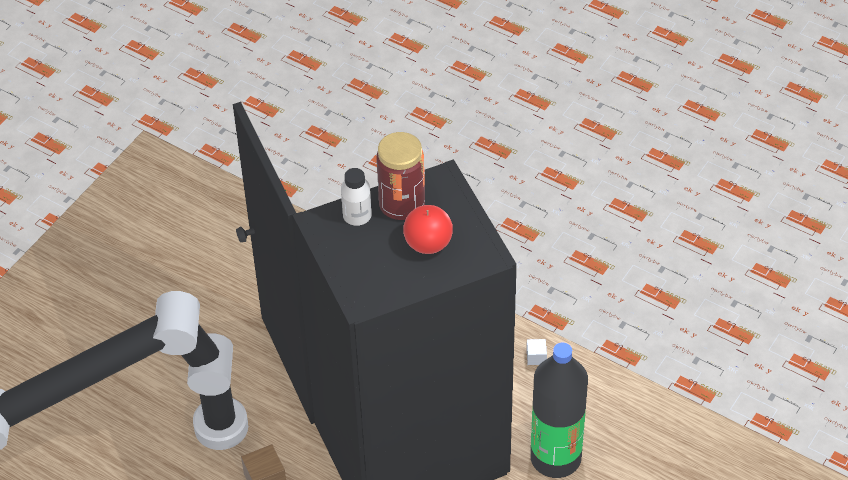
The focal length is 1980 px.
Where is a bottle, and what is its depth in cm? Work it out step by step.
Position in the image: (558, 413)
Opposite edges: (532, 409), (585, 411)
Size in pixels = √((585 - 532)² + (411 - 409)²) = 53 px
True size ≈ 8.6 cm
Depth = focal length · true size / size in pixels = 1980 · 8.6 / 53 = 321.3 cm
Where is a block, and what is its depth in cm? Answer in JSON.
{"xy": [536, 351], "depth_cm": 348.1}
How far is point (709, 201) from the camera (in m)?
4.84
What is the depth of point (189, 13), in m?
5.28
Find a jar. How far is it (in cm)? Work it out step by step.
Position in the image: (400, 174)
Opposite edges: (377, 176), (423, 175)
Size in pixels = √((423 - 377)² + (176 - 175)²) = 46 px
True size ≈ 6.8 cm
Depth = focal length · true size / size in pixels = 1980 · 6.8 / 46 = 292.7 cm
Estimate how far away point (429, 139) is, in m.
4.98
